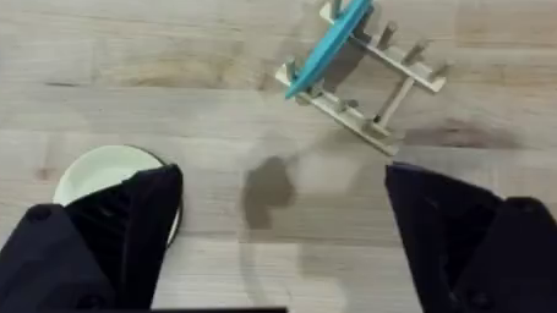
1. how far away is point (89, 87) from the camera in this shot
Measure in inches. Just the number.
16.5
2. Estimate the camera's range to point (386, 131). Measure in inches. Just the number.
15.2
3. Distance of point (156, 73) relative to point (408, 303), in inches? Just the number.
12.1
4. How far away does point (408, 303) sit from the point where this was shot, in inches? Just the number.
15.5
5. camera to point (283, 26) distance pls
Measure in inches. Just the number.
16.2
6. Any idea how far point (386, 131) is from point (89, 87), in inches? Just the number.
10.8
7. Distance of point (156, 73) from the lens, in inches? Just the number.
16.3
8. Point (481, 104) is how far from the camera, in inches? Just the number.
15.7
